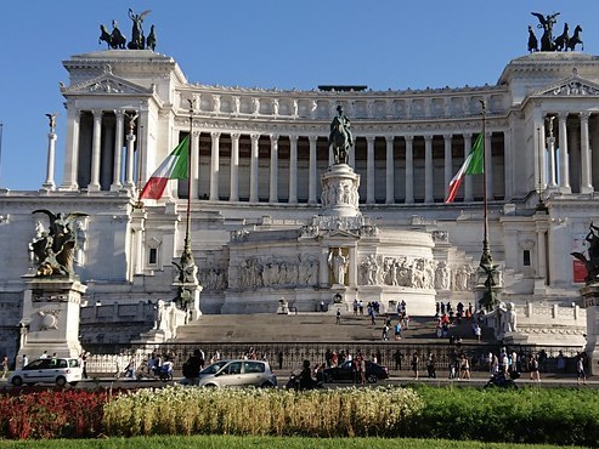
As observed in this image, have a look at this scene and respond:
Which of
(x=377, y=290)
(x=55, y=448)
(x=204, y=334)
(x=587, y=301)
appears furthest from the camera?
(x=377, y=290)

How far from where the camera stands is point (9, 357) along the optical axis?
52262 millimetres

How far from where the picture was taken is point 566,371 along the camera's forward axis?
35.6 meters

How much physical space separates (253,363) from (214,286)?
3962 centimetres

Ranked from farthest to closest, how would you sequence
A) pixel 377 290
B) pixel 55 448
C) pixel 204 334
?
pixel 377 290
pixel 204 334
pixel 55 448

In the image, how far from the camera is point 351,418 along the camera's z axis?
15.1m

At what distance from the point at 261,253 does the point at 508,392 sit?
155 ft

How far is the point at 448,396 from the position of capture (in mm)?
16068

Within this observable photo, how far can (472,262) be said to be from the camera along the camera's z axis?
222ft

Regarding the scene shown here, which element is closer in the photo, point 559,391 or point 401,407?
point 401,407

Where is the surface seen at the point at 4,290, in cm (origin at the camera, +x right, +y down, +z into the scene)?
(-2028, 459, 5903)

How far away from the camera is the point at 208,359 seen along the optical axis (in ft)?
131

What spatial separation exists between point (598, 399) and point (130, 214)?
6297cm

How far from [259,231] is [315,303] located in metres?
9.44

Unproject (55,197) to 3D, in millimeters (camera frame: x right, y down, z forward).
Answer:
(-21289, -2360, 74797)

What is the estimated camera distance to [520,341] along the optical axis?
137 feet

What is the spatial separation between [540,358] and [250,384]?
16539mm

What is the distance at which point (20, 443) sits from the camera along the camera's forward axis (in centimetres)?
1381

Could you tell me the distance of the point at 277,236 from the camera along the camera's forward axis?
6329 centimetres

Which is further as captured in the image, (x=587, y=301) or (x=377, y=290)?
(x=377, y=290)

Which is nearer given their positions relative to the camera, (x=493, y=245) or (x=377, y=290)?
(x=377, y=290)

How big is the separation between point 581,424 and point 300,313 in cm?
4128

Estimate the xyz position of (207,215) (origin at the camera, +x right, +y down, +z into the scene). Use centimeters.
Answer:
(-845, -81, 7790)
